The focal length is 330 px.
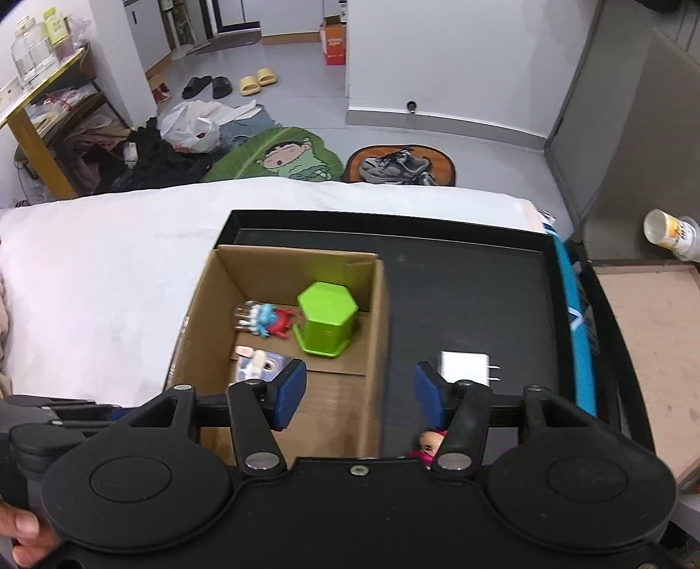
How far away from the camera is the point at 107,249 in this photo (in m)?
0.409

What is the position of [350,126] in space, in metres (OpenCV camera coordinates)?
(-0.040, -0.717, 1.299)

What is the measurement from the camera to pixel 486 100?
113.5cm

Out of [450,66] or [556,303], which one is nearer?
[556,303]

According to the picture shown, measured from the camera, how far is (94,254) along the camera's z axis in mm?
405

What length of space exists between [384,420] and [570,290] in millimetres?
287

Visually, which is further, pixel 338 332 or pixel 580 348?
pixel 580 348

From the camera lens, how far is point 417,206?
0.429 meters

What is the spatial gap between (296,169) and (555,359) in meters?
1.085

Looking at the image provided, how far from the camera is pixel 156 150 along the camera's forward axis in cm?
100.6

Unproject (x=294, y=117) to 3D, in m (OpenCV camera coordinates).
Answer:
(-0.304, -0.801, 1.344)

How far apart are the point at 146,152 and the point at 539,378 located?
1415 millimetres

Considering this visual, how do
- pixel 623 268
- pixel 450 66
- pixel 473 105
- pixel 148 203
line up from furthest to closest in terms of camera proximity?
pixel 473 105 → pixel 450 66 → pixel 148 203 → pixel 623 268

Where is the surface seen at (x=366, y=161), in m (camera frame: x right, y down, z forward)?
(0.025, -0.446, 1.065)

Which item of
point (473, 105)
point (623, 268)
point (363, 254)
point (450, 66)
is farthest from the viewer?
point (473, 105)

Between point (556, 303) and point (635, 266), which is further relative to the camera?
point (635, 266)

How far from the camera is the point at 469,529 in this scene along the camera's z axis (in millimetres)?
39

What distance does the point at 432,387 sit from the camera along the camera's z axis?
0.340ft

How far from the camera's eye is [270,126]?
128.0cm

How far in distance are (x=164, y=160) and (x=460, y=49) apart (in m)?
1.216

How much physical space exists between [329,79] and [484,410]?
188.4cm

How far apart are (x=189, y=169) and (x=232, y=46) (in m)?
1.844

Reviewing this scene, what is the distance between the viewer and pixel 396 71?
1.090 m
